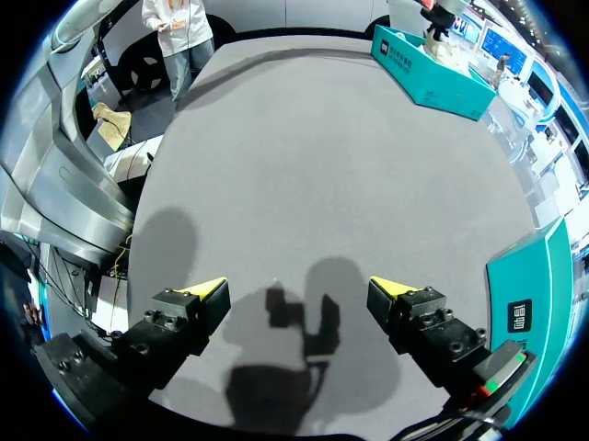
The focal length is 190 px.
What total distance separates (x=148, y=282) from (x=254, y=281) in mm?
175

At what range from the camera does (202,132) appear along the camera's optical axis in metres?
0.34

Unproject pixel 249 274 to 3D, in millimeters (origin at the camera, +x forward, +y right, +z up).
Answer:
(228, -61, -78)

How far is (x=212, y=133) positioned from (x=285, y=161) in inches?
6.70

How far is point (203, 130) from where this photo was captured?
33.9cm

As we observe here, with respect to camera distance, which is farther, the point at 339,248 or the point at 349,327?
the point at 339,248

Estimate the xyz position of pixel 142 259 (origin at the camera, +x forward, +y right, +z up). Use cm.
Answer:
(23.1, -25.0, -7.7)

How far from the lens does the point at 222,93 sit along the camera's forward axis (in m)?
0.40

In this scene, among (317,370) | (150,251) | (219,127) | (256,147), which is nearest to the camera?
(317,370)

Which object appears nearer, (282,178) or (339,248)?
(339,248)

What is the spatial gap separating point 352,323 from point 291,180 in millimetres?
213

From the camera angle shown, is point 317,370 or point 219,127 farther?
point 219,127

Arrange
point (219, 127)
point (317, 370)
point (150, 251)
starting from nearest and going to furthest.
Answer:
point (317, 370), point (150, 251), point (219, 127)

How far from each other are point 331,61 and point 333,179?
469mm

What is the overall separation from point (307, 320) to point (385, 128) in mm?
358

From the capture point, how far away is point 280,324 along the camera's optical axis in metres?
0.20

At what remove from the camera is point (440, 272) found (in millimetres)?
218

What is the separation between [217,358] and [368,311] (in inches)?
7.89

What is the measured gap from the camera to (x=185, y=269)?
0.750ft

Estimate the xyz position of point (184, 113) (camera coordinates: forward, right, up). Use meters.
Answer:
(0.374, -0.279, 0.240)

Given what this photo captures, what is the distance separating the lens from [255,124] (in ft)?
1.11

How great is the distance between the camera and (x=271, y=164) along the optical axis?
296 mm

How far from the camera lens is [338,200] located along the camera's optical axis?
269mm
